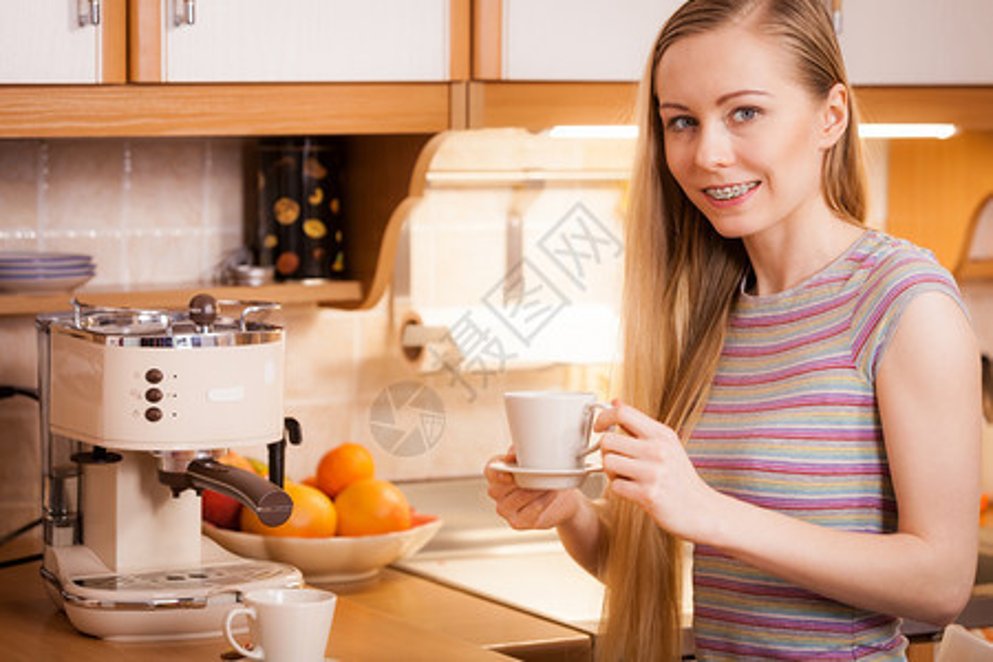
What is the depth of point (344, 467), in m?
2.27
